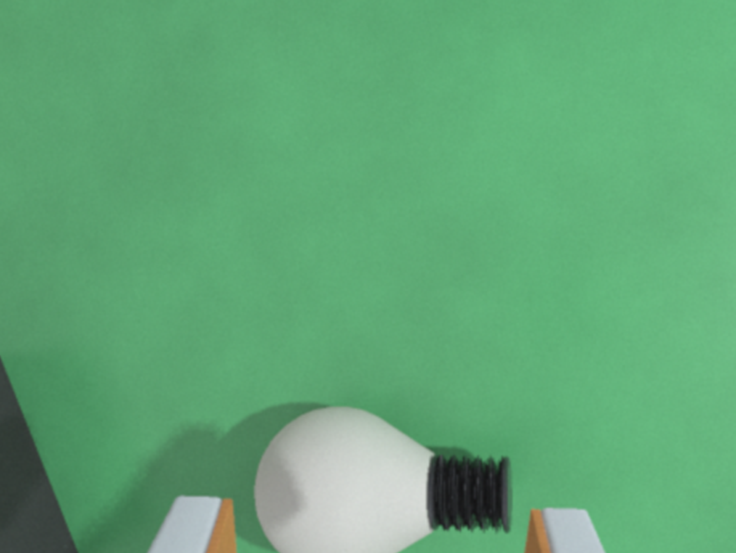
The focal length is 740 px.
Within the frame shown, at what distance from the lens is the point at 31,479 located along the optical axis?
0.307 m

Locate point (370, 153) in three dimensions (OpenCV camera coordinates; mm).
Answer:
(1, -47, 287)

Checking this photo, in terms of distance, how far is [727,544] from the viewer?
0.250m

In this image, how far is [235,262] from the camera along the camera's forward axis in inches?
11.79

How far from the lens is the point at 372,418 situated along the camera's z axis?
0.251 m

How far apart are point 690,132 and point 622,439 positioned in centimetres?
11.0

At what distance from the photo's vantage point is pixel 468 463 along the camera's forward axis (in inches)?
9.58

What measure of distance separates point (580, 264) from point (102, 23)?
219 millimetres

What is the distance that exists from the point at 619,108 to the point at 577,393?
0.103 metres

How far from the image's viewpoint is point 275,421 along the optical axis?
11.53 inches

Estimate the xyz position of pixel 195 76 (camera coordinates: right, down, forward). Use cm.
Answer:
(-7.0, -8.0, 30.6)

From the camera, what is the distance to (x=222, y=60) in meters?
0.304

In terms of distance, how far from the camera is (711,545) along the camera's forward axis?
9.89 inches
